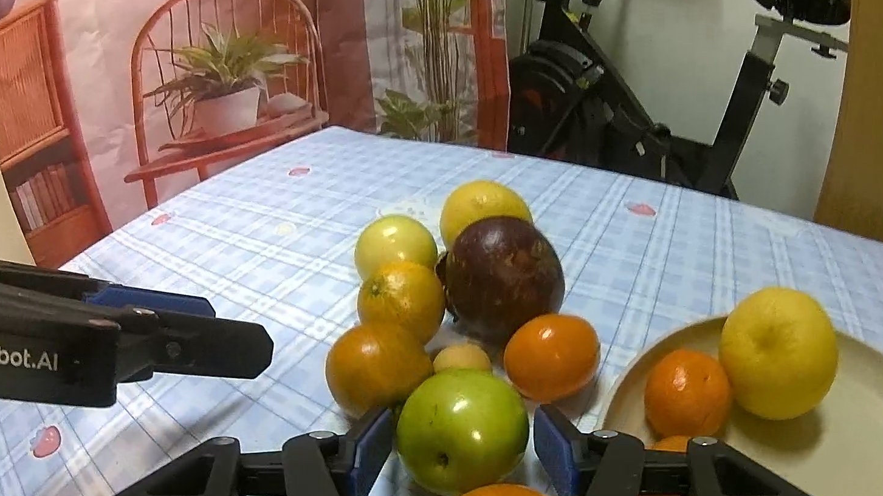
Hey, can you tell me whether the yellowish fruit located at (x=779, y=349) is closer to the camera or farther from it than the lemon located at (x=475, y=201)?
Closer
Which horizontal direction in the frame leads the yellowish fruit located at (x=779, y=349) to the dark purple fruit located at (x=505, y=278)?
Left
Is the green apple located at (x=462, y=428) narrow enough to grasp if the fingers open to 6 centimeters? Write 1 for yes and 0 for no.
1
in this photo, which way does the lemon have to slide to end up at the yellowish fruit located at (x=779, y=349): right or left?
Right
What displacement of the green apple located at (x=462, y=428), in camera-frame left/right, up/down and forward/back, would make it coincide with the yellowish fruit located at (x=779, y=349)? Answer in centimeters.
Right: 11.9 centimeters; up: 1.8 centimeters; forward: 1.3 centimeters
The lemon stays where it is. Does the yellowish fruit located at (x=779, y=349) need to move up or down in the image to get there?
Up
